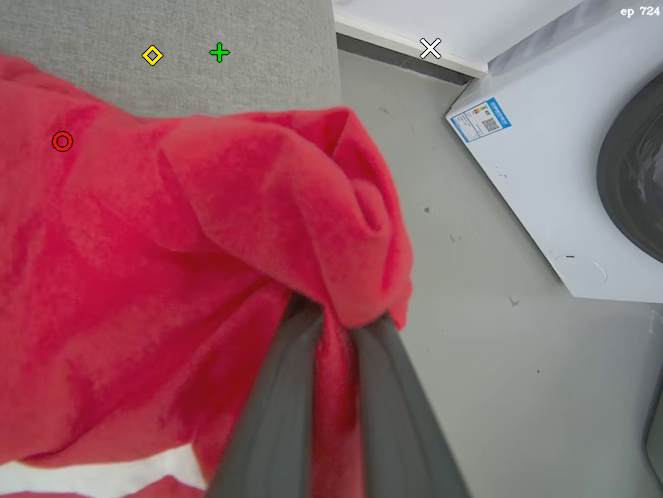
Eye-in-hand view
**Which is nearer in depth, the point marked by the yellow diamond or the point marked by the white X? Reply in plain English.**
The point marked by the yellow diamond is nearer.

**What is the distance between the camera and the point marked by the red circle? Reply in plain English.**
Around 11.4cm.

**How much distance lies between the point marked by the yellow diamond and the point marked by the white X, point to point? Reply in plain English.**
That's roughly 62.3cm.

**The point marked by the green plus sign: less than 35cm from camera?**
yep

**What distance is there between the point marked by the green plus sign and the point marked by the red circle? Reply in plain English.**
9.7cm

